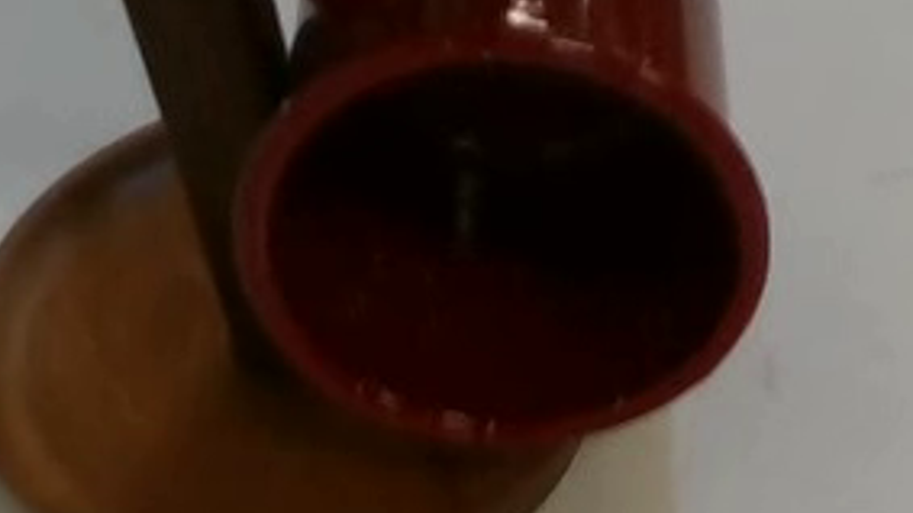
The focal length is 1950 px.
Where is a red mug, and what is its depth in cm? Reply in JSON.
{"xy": [508, 217], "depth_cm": 43.5}
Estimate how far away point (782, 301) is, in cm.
47.4
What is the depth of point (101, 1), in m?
0.55
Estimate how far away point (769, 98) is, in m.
0.52
